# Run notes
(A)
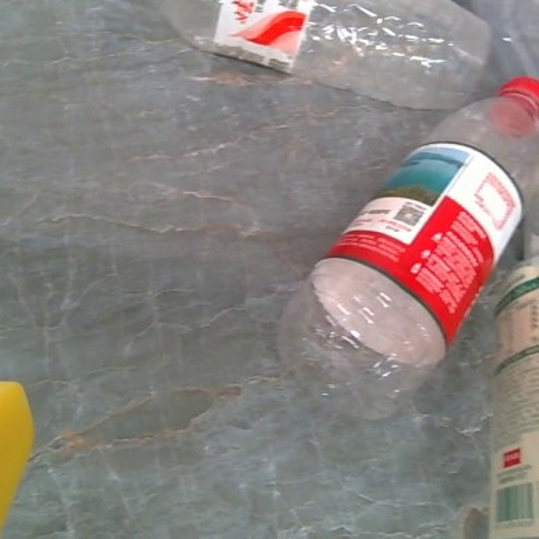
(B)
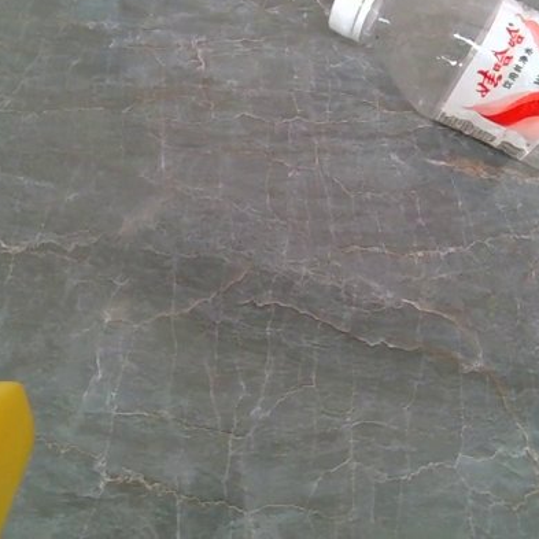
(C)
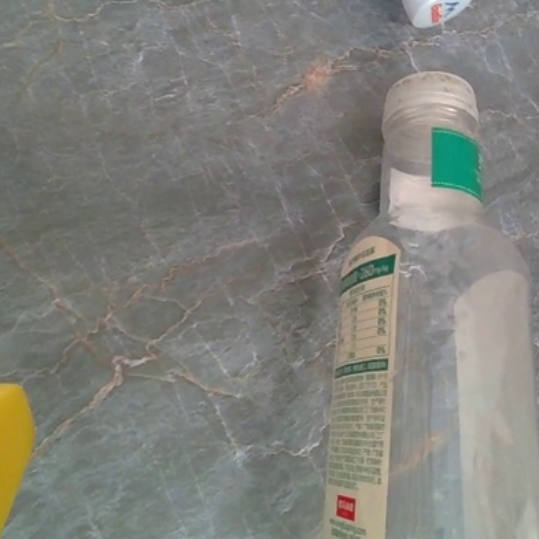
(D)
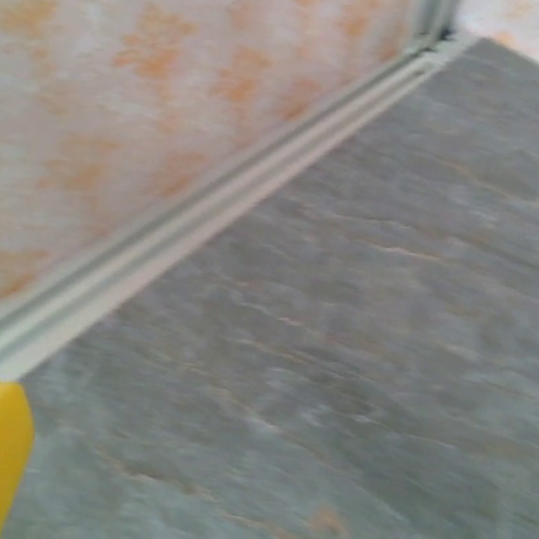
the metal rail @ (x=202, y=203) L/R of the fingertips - left
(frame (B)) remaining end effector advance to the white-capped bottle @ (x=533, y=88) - 6.7 inches
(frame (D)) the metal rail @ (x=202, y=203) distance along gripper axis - 11.6 inches
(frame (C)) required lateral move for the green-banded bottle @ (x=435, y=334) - right
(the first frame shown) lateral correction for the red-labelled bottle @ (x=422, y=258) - 2.0 inches right
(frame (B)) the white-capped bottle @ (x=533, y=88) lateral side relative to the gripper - right
